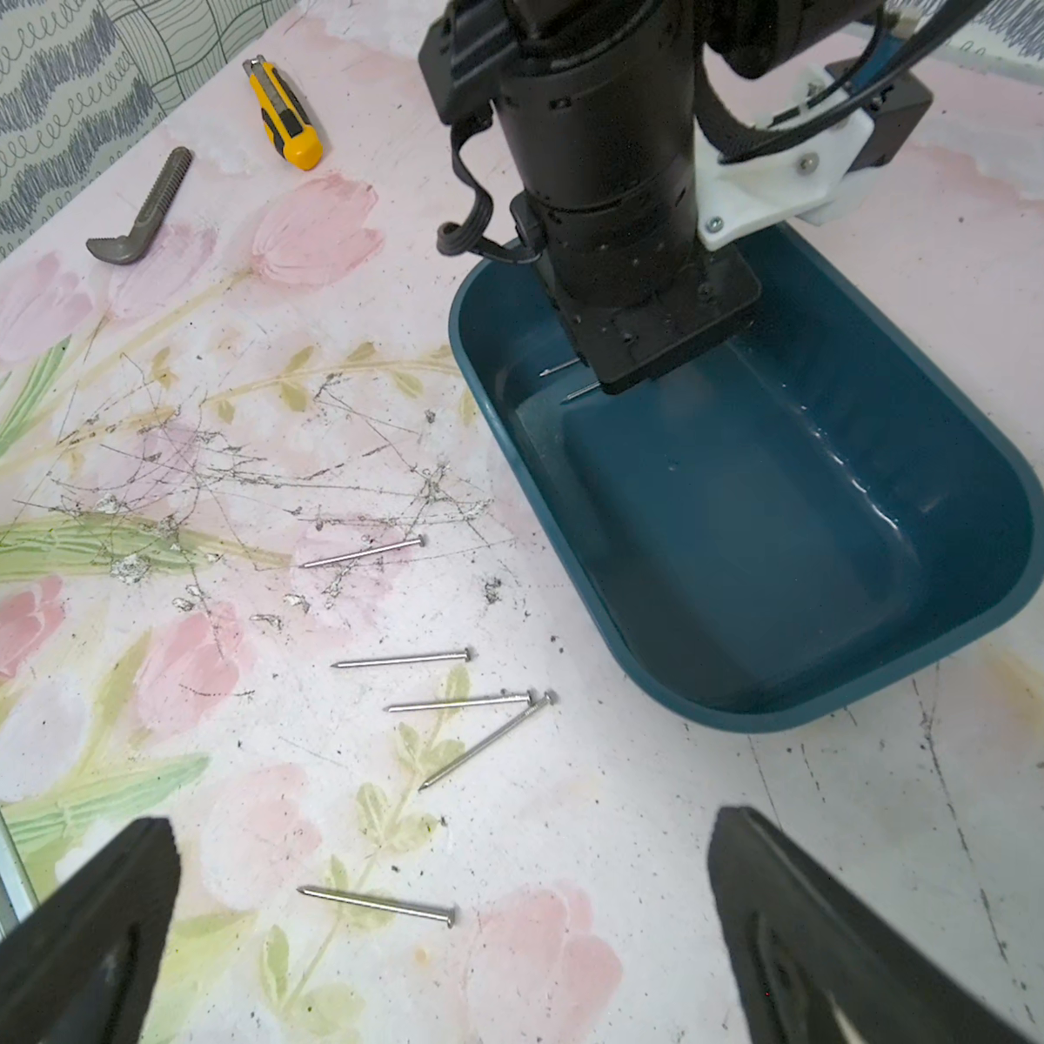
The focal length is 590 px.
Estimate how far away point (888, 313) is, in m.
0.322
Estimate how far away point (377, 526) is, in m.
0.341
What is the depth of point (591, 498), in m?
0.318
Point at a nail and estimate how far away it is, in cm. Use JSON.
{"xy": [308, 889], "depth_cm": 27.2}
